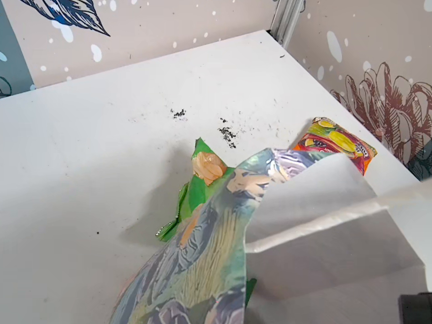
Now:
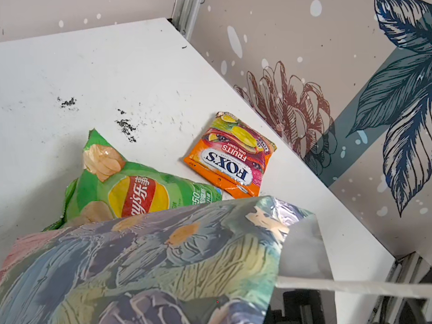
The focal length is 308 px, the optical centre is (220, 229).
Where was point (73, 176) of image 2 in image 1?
[184, 179]
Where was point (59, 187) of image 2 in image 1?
[173, 189]
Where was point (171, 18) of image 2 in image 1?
[269, 30]
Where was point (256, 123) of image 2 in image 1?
[355, 127]
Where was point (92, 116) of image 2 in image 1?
[199, 125]
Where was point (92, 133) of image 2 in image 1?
[199, 142]
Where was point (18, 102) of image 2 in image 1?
[140, 114]
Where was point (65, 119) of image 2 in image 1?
[176, 128]
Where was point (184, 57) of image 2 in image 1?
[282, 66]
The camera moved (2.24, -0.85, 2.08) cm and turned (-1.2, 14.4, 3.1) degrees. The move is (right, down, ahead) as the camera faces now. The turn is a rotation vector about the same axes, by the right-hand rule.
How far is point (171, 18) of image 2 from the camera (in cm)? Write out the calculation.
In image 1: (269, 30)
Lens distortion: small, but non-square pixels can throw off triangulation
Depth by eye ≈ 73.3 cm
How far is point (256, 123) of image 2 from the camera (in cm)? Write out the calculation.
In image 1: (355, 127)
Lens distortion: small, but non-square pixels can throw off triangulation
Depth by eye ≈ 65.2 cm
